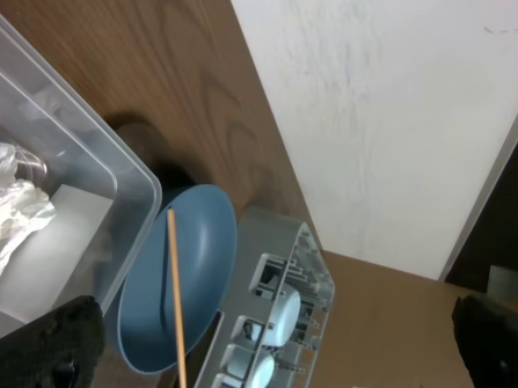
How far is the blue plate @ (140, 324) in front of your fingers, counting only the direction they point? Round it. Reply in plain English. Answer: Projected onto the approach axis, the distance from the fingertips to the blue plate @ (140, 324) comes to 23 centimetres.
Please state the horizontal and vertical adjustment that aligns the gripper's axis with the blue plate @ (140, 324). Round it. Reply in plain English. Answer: To center the blue plate @ (140, 324) on the tool axis, the gripper moves 15 centimetres left and 25 centimetres down.
